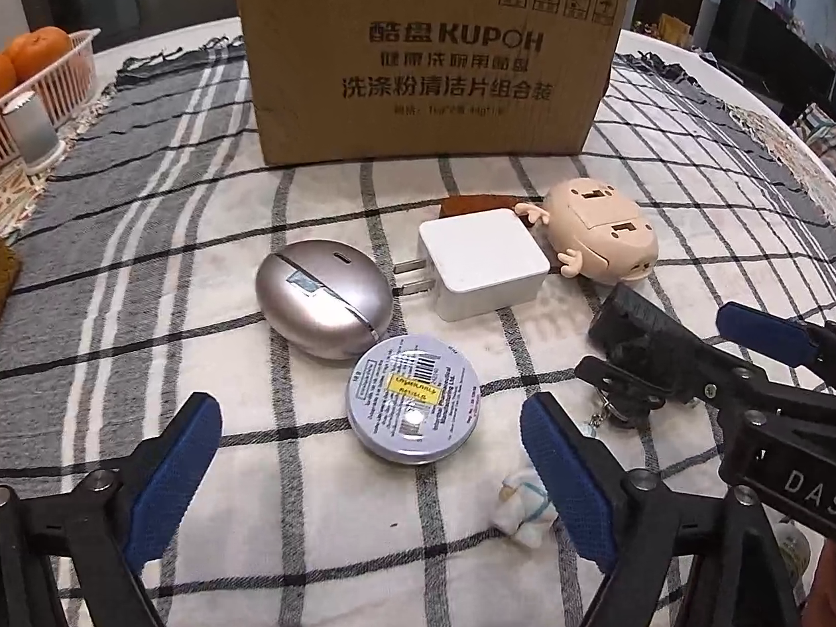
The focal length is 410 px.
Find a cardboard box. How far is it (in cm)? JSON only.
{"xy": [392, 40], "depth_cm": 18.8}
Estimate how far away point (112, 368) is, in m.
0.164
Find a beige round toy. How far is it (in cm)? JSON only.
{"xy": [601, 237], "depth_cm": 16.8}
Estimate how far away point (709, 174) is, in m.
0.276
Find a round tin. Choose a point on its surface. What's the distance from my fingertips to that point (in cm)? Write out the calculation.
Where the fingertips would meet: pixel (369, 392), depth: about 13.1 cm
Round tin: pixel (414, 396), depth: about 14.1 cm
Forward = object depth - fingertip depth = 14.1 - 13.1 = 1.0 cm
Right of the fingertips: about 1.6 cm
Down from the fingertips: about 0.4 cm
Straight-line distance = sqrt(forward^2 + right^2 + down^2) = sqrt(1.0^2 + 1.6^2 + 0.4^2) = 1.9 cm
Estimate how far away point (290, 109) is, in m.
0.216
